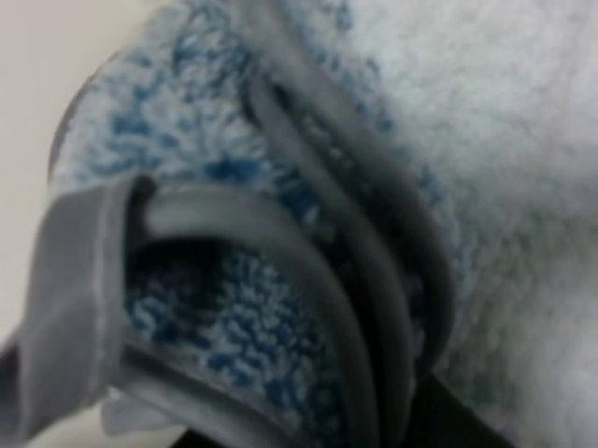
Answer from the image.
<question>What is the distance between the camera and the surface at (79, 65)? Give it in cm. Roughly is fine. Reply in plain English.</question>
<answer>In this image, the depth of the surface at (79, 65) is roughly 15 centimetres.</answer>
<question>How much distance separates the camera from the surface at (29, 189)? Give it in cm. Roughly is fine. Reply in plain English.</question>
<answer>The range from the camera to the surface at (29, 189) is 14 centimetres.</answer>
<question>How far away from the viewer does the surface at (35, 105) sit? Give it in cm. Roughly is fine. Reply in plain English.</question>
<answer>The distance from the camera to the surface at (35, 105) is 14 centimetres.</answer>
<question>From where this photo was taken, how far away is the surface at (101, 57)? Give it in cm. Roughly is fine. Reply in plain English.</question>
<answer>From the viewpoint of this photo, the surface at (101, 57) is 15 centimetres away.</answer>
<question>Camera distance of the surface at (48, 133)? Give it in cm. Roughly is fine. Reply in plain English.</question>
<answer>In this image, the depth of the surface at (48, 133) is roughly 14 centimetres.</answer>
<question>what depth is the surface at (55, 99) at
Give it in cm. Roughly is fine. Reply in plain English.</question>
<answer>Seen from the camera, the surface at (55, 99) lies at a depth of 14 centimetres.</answer>
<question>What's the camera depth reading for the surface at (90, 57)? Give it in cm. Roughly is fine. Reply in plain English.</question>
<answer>The photo places the surface at (90, 57) at a depth of 15 centimetres.</answer>
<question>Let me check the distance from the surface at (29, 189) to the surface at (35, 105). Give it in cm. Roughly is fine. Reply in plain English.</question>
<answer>Measured in 3D, the distance from the surface at (29, 189) to the surface at (35, 105) is 2 centimetres.</answer>
